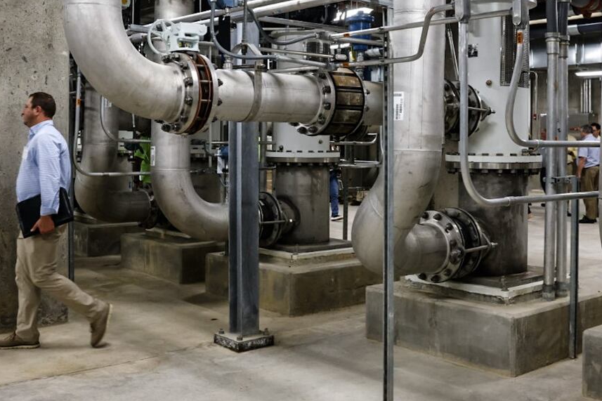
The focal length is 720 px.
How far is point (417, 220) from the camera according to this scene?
12.9ft

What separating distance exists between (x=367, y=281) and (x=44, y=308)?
230 centimetres

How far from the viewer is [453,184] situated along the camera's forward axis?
5.60 metres

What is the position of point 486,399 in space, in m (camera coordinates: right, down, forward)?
(0.88, 0.94, 3.50)

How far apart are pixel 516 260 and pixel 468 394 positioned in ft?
4.05

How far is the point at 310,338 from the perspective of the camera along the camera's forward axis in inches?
180

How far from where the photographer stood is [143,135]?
8747 millimetres

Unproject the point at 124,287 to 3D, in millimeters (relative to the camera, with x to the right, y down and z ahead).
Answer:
(-1471, 719, 6241)

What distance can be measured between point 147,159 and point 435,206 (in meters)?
3.51

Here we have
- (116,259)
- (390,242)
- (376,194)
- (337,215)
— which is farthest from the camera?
(337,215)

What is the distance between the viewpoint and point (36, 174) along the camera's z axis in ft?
13.8

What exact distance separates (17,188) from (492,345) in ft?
9.14

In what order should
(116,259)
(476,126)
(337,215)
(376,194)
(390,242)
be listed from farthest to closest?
1. (337,215)
2. (116,259)
3. (476,126)
4. (376,194)
5. (390,242)

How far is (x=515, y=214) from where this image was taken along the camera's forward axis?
4.48 metres

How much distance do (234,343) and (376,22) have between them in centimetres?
255

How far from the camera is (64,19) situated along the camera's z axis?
132 inches

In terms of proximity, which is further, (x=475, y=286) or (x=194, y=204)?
(x=194, y=204)

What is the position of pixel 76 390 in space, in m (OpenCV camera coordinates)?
(-1.08, 0.91, 3.65)

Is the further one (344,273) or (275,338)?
(344,273)

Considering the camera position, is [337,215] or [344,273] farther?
[337,215]

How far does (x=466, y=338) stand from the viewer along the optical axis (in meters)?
4.04

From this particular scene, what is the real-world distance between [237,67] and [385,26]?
3.01 feet

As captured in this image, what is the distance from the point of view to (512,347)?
3.83m
